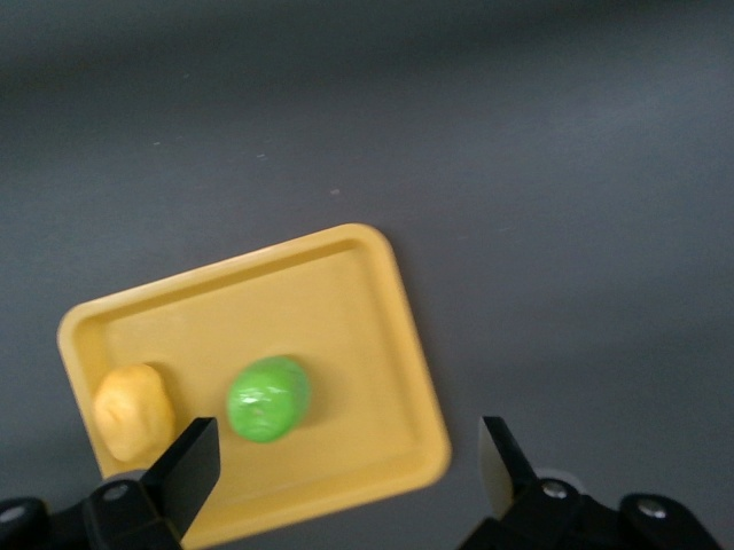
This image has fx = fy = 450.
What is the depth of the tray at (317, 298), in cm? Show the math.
Physical span ≈ 26.0 cm
Opposite edges: (215, 264), (292, 522)
Apparent span = sqrt((292 - 215)^2 + (522 - 264)^2) = 269 px
Distance from the camera = focal length * physical span / apparent span = 450 * 26.0 / 269 = 43.5 cm
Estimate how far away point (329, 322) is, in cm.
44.0
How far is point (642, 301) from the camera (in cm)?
43.9
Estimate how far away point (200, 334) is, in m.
0.440
